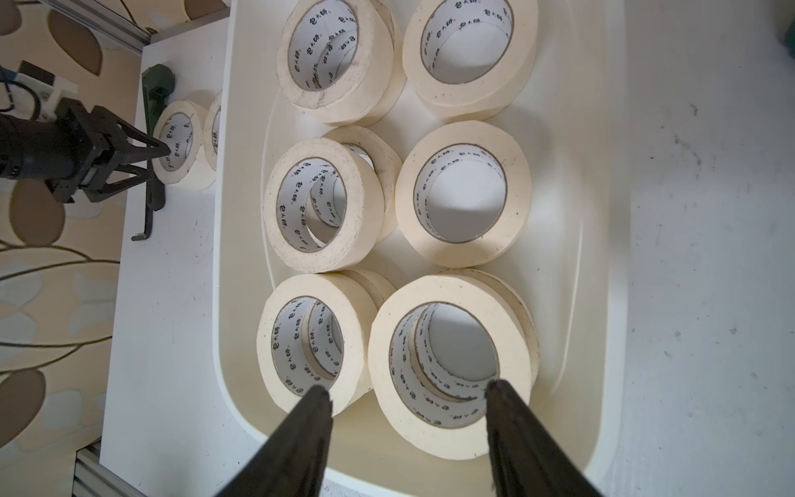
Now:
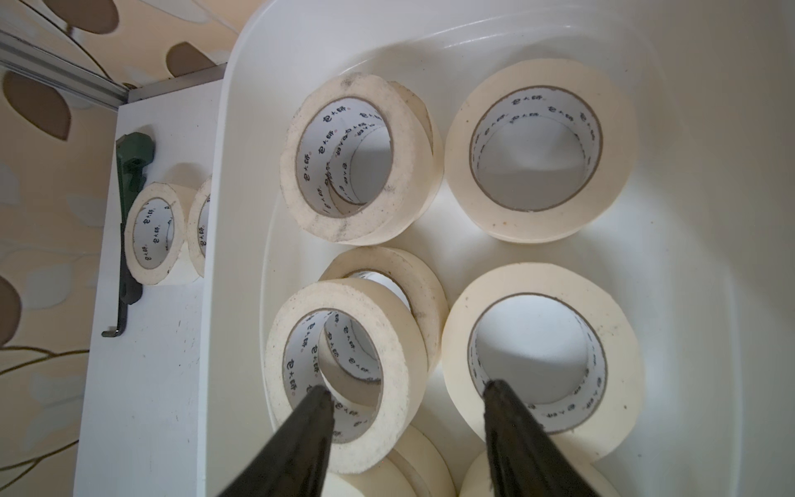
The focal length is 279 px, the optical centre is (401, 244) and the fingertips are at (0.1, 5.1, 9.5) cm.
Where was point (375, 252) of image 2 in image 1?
[349, 129]
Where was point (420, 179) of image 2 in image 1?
[379, 58]
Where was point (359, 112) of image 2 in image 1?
[338, 16]
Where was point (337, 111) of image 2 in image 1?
[320, 14]
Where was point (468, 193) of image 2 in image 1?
[419, 76]
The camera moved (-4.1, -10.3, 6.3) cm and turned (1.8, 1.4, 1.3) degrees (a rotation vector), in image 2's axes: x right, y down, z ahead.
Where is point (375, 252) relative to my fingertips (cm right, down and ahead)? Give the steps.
Same point in image 1: (349, 129)
Lens distortion: small, but non-square pixels can throw off triangulation
Depth by eye ≈ 22.0 cm
Right of the camera = (x − centre x) × depth / focal length = (375 − 401) × 22.0 / 279 = -2.1 cm
Down from the camera = (y − centre y) × depth / focal length = (252 − 244) × 22.0 / 279 = 0.6 cm
Offset = (right, down, depth) − fingertips = (-2.1, 0.6, 22.0) − (0.1, 5.1, 9.5) = (-2.2, -4.5, 12.5) cm
Would the fingertips close on that exact spot? no
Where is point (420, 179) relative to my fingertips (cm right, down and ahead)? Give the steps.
Same point in image 1: (379, 58)
Lens distortion: small, but non-square pixels can throw off triangulation
Depth by eye ≈ 18.9 cm
Right of the camera ≈ 1.3 cm
Down from the camera ≈ -4.1 cm
Offset = (right, down, depth) − fingertips = (1.3, -4.1, 18.9) − (0.1, 5.1, 9.5) = (1.2, -9.2, 9.4) cm
Would the fingertips close on that exact spot? no
